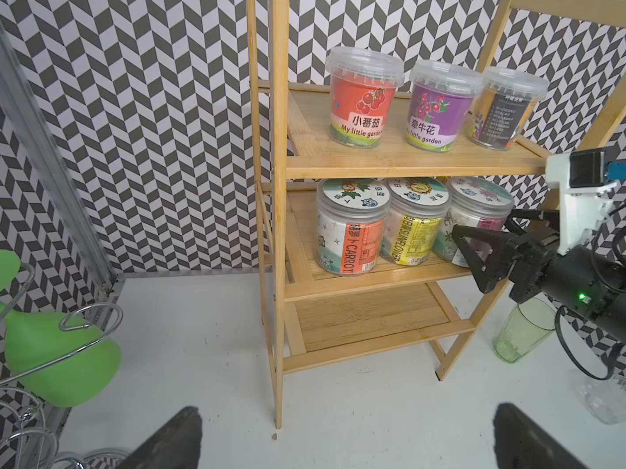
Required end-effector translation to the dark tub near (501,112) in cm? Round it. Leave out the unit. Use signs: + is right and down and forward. 17, -6, 26
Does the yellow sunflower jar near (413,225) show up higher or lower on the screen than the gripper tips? higher
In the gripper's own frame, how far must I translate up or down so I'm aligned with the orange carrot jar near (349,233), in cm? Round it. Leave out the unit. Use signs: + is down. 4
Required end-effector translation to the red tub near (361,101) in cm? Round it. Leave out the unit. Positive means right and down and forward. 2, -8, 21
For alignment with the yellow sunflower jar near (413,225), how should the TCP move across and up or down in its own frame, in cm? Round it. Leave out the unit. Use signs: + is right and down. 9, 5
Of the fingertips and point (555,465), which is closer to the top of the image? the fingertips
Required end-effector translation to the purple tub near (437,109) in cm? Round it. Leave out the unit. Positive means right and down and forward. 9, -7, 23
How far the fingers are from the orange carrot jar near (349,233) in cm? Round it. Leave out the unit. 22
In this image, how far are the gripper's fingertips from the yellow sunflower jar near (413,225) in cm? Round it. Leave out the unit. 27
